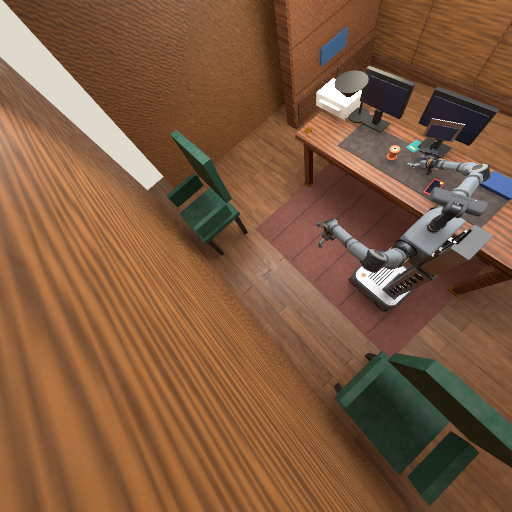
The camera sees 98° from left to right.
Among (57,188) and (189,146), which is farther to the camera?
(189,146)

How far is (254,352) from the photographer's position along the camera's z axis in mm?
1366

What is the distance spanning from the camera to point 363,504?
3.187ft

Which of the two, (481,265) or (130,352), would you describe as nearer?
(130,352)

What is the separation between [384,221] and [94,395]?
2.777 meters

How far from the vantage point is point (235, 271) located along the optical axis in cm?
268.6

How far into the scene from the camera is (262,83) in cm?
298.8

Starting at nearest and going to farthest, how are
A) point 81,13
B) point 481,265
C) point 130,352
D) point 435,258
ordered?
point 130,352 < point 435,258 < point 81,13 < point 481,265

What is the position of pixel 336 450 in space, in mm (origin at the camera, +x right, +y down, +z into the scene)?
(454, 1096, 1250)

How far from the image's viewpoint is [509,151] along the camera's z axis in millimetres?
2428

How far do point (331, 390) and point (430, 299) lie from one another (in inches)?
50.23

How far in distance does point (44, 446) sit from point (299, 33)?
332.4 centimetres

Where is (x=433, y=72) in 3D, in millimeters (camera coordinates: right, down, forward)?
(2301, -2379, 2874)

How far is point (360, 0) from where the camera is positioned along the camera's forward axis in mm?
2499

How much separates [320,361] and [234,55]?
344.7 cm

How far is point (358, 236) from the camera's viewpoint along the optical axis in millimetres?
2481

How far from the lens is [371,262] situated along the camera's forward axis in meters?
1.018

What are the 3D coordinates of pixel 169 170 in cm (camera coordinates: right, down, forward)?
(-115.9, -114.5, 297.0)

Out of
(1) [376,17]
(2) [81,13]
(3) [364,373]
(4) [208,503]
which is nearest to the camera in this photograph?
(4) [208,503]

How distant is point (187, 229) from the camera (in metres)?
3.066

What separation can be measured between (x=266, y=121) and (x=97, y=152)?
2405mm

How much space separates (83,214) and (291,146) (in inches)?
116.03
